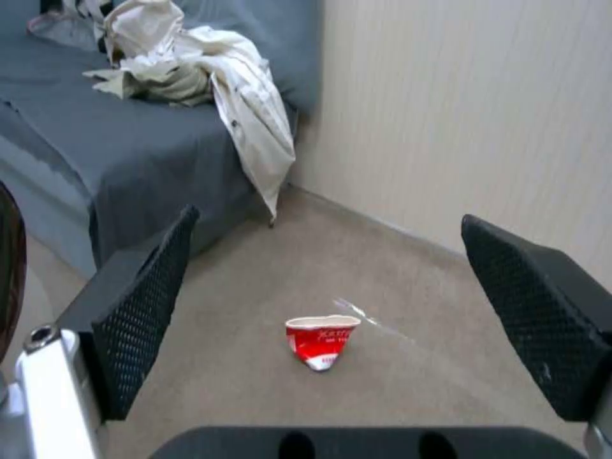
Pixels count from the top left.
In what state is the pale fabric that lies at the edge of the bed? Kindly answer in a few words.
Rumpled and hanging over the edge
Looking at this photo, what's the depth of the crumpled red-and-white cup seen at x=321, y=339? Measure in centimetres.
~64.5 centimeters.
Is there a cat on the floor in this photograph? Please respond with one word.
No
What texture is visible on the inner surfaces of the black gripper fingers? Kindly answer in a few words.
A fine, mesh-like texture
